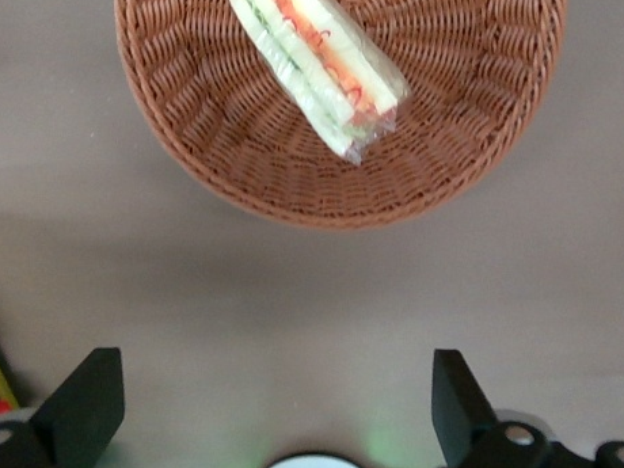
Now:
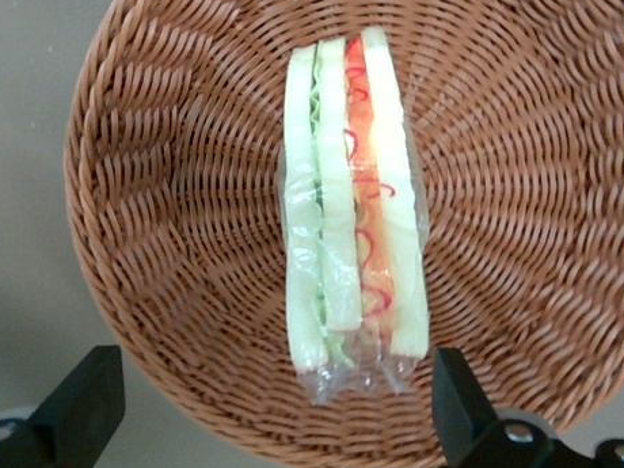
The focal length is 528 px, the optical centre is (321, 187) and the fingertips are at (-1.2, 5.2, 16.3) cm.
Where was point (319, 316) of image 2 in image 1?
[332, 124]
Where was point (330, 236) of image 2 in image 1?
[312, 81]
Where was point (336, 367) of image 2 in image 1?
[356, 142]
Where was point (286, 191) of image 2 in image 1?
[277, 73]
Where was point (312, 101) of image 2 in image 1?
[256, 14]
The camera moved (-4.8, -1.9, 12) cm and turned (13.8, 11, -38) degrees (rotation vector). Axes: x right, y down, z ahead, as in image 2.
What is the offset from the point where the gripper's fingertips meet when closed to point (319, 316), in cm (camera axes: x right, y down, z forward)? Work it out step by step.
In image 1: (332, 124)
Lens distortion: small
Without the rotation = (332, 124) rotated by (-13.8, -11, 38) degrees = (232, 230)
Parallax in x = 232 − 319 = -87 px
Pixels from centre = 232 − 321 = -89 px
Depth = (focal length × move right − pixels from centre × move ahead) ÷ parallax = (528 × (-4.8) − (-89) × 12) ÷ (-87) = (-2534.4 − (-1068)) ÷ (-87) = -1466.4 ÷ (-87) = 16.9 cm
Right of the camera = (x − centre x) × depth ÷ focal length = (319 − 321) × 16.9 ÷ 528 = -0.1 cm
Down from the camera = (y − centre y) × depth ÷ focal length = (316 − 187) × 16.9 ÷ 528 = 4.1 cm
Offset = (right, down, depth) − fingertips = (-0.1, 4.1, 16.9) − (-1.2, 5.2, 16.3) = (1.1, -1.1, 0.6) cm
Is that point where the fingertips would close? maybe
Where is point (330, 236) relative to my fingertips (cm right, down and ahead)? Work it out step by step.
In image 1: (312, 81)
Lens distortion: small
Without the rotation = (312, 81) rotated by (-13.8, -11, 38) degrees = (244, 185)
Parallax in x = 244 − 330 = -86 px
Pixels from centre = 244 − 321 = -77 px
Depth = (focal length × move right − pixels from centre × move ahead) ÷ parallax = (528 × (-4.8) − (-77) × 12) ÷ (-86) = (-2534.4 − (-924)) ÷ (-86) = -1610.4 ÷ (-86) = 18.7 cm
Right of the camera = (x − centre x) × depth ÷ focal length = (330 − 321) × 18.7 ÷ 528 = 0.3 cm
Down from the camera = (y − centre y) × depth ÷ focal length = (236 − 187) × 18.7 ÷ 528 = 1.7 cm
Offset = (right, down, depth) − fingertips = (0.3, 1.7, 18.7) − (-1.2, 5.2, 16.3) = (1.5, -3.5, 2.4) cm
Is that point where the fingertips would close? no
